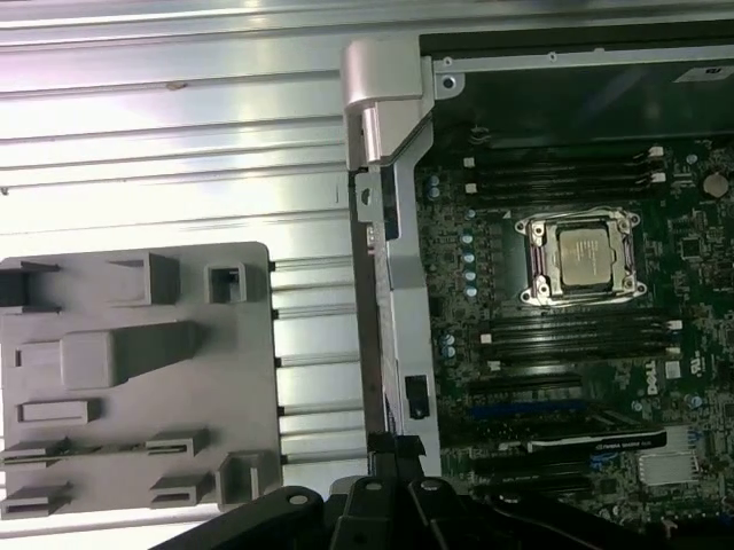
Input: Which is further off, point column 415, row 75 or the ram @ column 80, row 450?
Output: The ram @ column 80, row 450 is further.
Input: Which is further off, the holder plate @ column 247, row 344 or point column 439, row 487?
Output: The holder plate @ column 247, row 344 is further.
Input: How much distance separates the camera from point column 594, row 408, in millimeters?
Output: It's 337 mm away.
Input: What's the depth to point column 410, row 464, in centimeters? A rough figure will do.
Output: About 14 cm from the camera.
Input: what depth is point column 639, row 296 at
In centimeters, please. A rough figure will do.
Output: It's roughly 36 cm from the lens.
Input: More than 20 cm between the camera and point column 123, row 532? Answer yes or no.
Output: Yes
